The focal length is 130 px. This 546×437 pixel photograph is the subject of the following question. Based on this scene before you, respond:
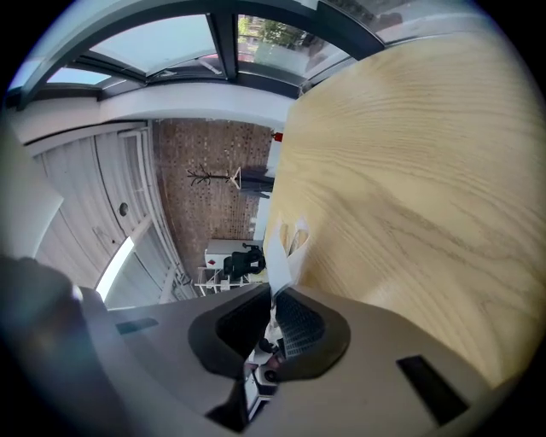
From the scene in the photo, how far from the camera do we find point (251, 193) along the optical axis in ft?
7.823

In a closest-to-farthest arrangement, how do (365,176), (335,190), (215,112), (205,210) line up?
(365,176) < (335,190) < (215,112) < (205,210)

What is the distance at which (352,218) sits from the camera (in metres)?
0.143

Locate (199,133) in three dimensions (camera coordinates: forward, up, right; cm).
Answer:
(180.9, 150.7, -130.3)

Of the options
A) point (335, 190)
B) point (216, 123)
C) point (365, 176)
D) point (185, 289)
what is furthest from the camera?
point (185, 289)

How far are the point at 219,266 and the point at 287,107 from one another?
3306 millimetres

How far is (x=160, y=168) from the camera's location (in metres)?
1.946

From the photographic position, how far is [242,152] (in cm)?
218.5

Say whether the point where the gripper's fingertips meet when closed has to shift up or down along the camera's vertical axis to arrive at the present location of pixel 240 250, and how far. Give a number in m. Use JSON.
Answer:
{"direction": "down", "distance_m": 0.673}

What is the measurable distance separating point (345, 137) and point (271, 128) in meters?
2.421

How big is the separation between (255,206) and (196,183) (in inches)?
53.07

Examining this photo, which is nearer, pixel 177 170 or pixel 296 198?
pixel 296 198

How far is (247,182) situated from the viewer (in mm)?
2270

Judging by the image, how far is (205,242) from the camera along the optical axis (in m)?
3.237

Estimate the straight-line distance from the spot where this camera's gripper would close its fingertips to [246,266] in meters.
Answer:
2.277

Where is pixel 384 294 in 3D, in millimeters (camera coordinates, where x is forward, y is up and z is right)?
(94, -73, 108)

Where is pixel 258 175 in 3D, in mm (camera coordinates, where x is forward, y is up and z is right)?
(2345, 848, -293)

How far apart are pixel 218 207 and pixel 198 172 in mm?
863

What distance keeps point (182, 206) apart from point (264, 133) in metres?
2.302

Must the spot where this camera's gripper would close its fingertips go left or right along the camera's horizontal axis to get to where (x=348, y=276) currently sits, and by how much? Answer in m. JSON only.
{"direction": "right", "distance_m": 0.099}

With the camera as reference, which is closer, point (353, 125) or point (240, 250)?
point (353, 125)

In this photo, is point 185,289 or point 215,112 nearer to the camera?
point 215,112

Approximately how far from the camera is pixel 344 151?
0.500ft

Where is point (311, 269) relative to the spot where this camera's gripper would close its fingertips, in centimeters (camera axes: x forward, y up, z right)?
(11.2, -3.4, 7.4)

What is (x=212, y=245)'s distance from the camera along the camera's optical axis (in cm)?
299.3

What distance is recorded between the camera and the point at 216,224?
2990 mm

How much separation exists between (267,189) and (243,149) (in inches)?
33.66
